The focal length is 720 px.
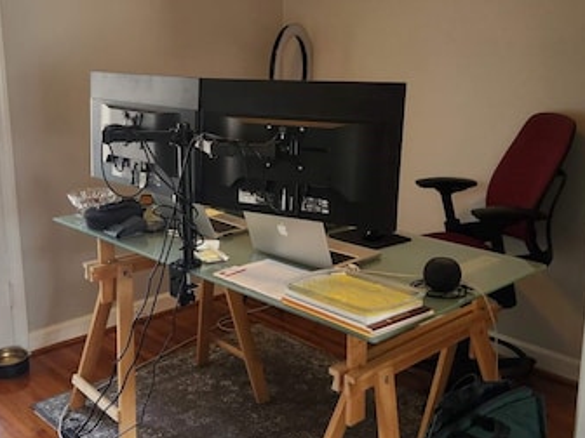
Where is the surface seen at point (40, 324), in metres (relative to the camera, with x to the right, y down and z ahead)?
(-1.21, 0.51, 3.39)

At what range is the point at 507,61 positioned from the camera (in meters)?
3.18

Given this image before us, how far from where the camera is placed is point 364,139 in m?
1.87

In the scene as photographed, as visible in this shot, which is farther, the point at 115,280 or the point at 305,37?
the point at 305,37

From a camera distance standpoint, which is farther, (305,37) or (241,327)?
(305,37)

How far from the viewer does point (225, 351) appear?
341 centimetres

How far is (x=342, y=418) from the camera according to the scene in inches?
75.3

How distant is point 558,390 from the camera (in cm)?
314

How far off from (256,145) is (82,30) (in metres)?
1.72

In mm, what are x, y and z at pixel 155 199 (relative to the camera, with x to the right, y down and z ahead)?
(-455, -67, 2360)

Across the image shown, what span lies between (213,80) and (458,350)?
1649 millimetres

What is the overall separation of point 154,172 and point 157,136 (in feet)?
0.53

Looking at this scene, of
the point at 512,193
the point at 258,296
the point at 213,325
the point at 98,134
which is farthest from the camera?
the point at 213,325

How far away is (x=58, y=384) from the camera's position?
3093 mm

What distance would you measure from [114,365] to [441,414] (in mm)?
2169

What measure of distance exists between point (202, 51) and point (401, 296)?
7.65ft

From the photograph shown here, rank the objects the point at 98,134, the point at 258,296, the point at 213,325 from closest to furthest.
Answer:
the point at 258,296, the point at 98,134, the point at 213,325

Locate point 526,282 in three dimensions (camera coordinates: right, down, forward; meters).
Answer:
(1.06, 0.29, 3.34)

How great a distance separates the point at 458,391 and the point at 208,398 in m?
1.72

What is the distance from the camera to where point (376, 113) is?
185 cm

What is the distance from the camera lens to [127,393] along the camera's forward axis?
2.58m

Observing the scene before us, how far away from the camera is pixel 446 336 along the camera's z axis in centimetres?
210

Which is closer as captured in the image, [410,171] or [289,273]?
[289,273]
